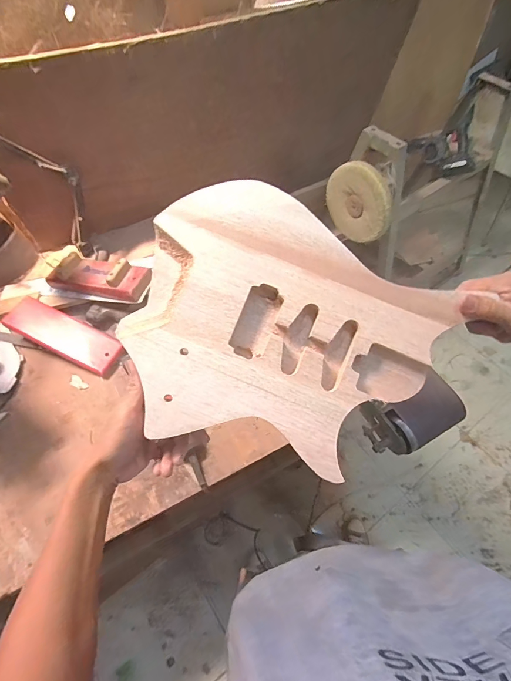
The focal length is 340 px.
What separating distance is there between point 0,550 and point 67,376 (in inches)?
14.58

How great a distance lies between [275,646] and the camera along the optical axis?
28.2 centimetres

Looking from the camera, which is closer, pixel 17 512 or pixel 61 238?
pixel 17 512

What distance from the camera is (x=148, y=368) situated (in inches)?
14.45

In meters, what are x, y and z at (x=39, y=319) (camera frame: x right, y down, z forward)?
(-0.548, -0.054, 0.867)

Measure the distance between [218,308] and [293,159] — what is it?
44.84 inches

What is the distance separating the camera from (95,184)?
0.924m

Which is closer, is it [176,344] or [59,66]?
[176,344]

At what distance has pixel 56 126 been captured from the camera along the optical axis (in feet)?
2.631

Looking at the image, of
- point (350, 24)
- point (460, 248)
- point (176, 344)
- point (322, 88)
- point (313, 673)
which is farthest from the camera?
point (460, 248)

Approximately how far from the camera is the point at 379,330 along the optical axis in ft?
1.244

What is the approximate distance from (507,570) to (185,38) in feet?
6.037

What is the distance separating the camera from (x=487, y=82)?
135.3cm

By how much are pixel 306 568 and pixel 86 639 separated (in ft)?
0.769

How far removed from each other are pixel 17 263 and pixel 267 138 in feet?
2.884

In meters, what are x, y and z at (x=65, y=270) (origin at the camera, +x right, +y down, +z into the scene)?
(-0.504, -0.186, 0.908)

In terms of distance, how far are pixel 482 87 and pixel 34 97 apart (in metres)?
1.647

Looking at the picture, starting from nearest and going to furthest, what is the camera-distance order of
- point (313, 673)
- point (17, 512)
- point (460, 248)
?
1. point (313, 673)
2. point (17, 512)
3. point (460, 248)

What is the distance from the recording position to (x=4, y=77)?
704 mm

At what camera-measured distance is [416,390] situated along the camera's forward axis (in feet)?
1.277

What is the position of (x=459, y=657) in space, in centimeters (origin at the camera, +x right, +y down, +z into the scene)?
(13.1, 20.4, 22.1)

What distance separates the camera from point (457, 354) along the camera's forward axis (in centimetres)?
160.9

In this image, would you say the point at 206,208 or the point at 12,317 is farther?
the point at 12,317
